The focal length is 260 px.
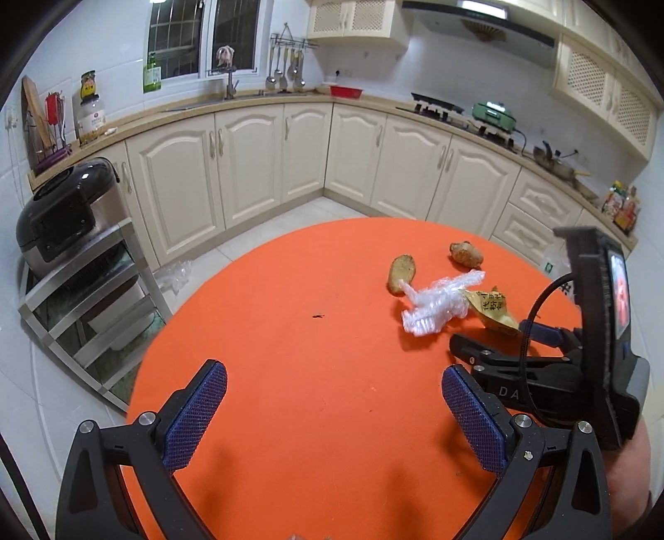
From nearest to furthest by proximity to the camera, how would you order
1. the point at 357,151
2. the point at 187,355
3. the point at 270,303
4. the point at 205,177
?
the point at 187,355 → the point at 270,303 → the point at 205,177 → the point at 357,151

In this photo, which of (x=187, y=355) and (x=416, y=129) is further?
(x=416, y=129)

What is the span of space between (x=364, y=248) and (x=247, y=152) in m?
1.231

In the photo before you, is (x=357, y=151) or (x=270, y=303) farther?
(x=357, y=151)

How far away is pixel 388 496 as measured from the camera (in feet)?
0.495

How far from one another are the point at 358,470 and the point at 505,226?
1.493 m

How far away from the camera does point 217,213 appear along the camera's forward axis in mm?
1313

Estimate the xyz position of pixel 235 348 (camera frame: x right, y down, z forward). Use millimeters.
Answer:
(-90, 51, 229)

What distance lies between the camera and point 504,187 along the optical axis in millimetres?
1117

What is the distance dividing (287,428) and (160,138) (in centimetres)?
122.0

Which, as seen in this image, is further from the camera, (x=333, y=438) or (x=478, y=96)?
(x=478, y=96)

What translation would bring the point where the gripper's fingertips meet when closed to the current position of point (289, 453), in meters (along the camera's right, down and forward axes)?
(-0.033, 0.085, 0.040)

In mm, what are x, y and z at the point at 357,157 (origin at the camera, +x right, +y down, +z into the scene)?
(151, -888, 1585)

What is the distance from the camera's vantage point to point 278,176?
1507 millimetres

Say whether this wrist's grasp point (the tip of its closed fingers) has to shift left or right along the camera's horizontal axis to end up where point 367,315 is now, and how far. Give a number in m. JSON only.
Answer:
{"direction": "right", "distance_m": 0.035}

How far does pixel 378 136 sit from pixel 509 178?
2.667ft

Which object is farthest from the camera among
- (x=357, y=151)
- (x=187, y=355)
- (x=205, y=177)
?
(x=357, y=151)

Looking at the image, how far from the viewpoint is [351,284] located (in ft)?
0.995

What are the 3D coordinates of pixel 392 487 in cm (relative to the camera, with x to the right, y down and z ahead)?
(4.4, 14.6, 15.6)

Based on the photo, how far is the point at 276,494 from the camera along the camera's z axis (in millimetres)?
146

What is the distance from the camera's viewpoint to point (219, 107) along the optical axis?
93.9 cm

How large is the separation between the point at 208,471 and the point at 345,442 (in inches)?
4.29

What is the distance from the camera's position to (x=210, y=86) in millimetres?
1200

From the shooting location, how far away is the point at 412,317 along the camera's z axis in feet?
0.799

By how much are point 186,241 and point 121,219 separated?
85.1 cm

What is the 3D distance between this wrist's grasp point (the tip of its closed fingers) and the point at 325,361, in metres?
0.105

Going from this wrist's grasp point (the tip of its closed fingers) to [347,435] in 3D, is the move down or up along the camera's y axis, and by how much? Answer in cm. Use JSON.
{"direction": "down", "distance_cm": 7.7}
